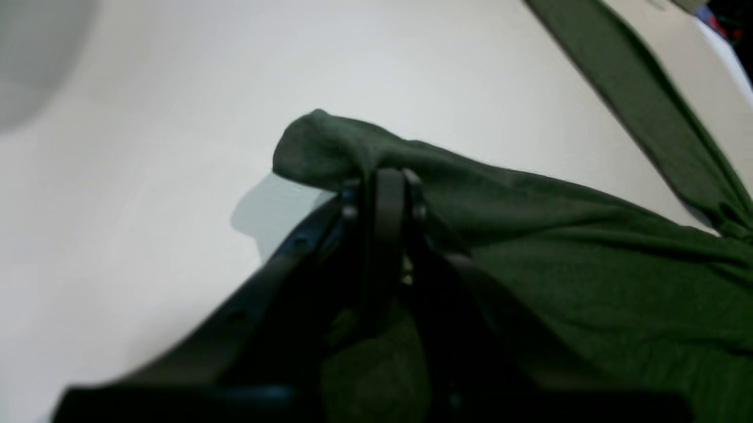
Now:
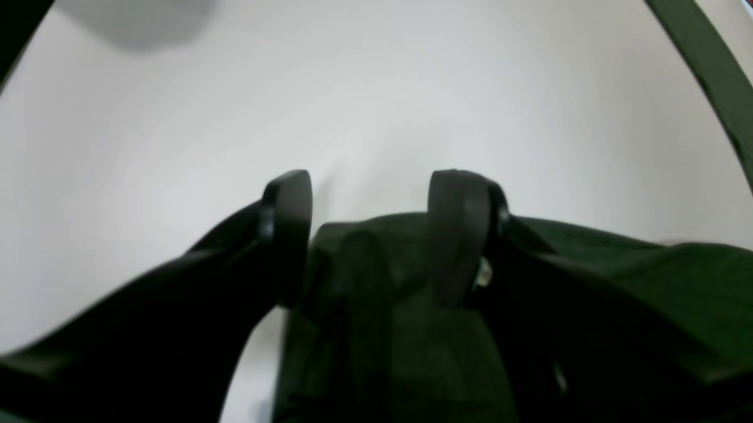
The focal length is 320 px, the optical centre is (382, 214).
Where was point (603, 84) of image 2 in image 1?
[527, 148]
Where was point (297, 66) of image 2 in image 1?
[168, 153]
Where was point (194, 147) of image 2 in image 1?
[12, 269]
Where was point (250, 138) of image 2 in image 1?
[93, 249]
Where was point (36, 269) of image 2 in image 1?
out of view
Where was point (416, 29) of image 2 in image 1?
[320, 102]
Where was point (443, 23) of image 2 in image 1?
[351, 93]
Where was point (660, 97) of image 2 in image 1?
[586, 156]
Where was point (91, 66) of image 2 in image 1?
out of view
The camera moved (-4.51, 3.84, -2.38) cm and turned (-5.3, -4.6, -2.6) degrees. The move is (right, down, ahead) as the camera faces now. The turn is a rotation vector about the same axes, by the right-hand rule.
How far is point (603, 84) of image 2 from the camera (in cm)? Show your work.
In image 1: (527, 148)
Lens distortion: small
Without the rotation = (527, 148) rotated by (5.3, 4.6, 2.6) degrees = (567, 121)
Parallax in y = 121 - 84 = 37 px
Pixels from centre = 121 - 214 = -93 px
Depth = (focal length * move down - pixels from centre * move ahead) / parallax = (320 * 3.84 - (-93) * (-2.38)) / 37 = (1228.8 - 221.34) / 37 = 1007.46 / 37 = 27.2 cm
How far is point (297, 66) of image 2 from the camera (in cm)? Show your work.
In image 1: (168, 153)
Lens distortion: small
Without the rotation = (168, 153) rotated by (5.3, 4.6, 2.6) degrees = (203, 117)
Parallax in x = 203 - 297 = -94 px
Pixels from centre = 203 - 382 = -179 px
Depth = (focal length * move right - pixels from centre * move ahead) / parallax = (320 * (-4.51) - (-179) * (-2.38)) / (-94) = (-1443.2 - 426.02) / (-94) = -1869.22 / (-94) = 19.9 cm
